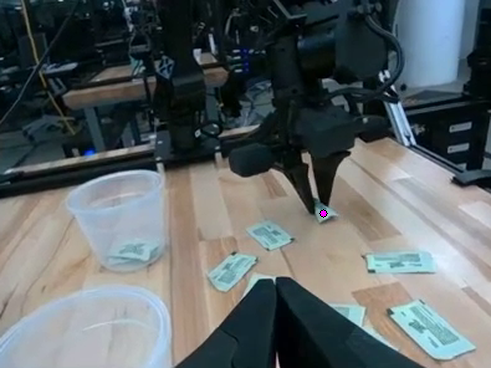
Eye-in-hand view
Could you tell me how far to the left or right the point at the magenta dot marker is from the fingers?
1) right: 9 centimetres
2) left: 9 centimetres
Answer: 1) right: 9 centimetres
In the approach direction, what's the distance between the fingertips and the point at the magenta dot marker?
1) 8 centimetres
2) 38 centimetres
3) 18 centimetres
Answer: 2) 38 centimetres
